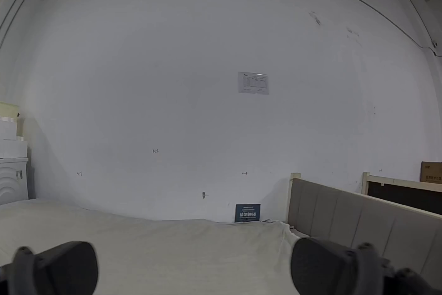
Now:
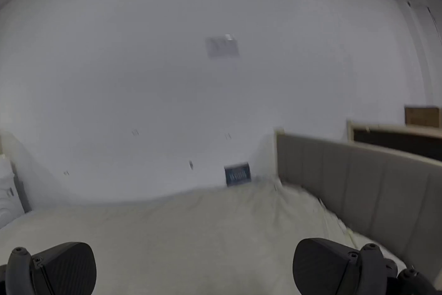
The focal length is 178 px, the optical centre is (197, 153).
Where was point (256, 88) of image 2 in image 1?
[280, 131]
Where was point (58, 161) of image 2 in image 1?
[75, 160]
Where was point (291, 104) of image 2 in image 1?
[312, 152]
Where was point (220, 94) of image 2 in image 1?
[244, 132]
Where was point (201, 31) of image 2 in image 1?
[236, 67]
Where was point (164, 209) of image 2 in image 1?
[168, 232]
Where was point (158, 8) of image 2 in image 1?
[200, 38]
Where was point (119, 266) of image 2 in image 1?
[111, 276]
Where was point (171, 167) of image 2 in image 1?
[183, 193]
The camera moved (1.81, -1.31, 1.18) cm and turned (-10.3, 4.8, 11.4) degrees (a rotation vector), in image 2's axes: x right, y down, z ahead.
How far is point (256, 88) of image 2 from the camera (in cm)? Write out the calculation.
Match in image 1: (280, 131)
Lens distortion: too large to triangulate
Depth ≈ 113.1 cm
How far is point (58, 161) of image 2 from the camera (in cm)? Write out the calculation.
Match in image 1: (75, 160)
Lens distortion: too large to triangulate
Depth ≈ 113.7 cm
